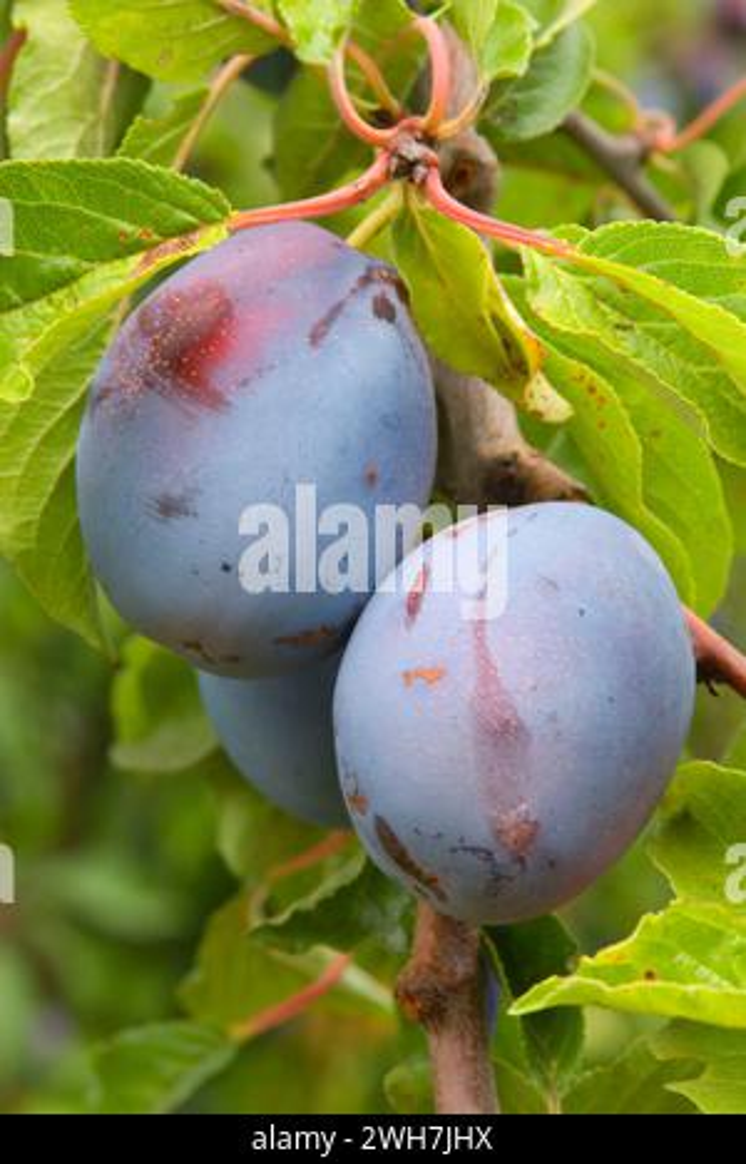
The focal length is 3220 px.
* **the plum near [247, 443] breadth:** 4 cm
* **depth of the green leaf near [645, 461]:** 39 cm
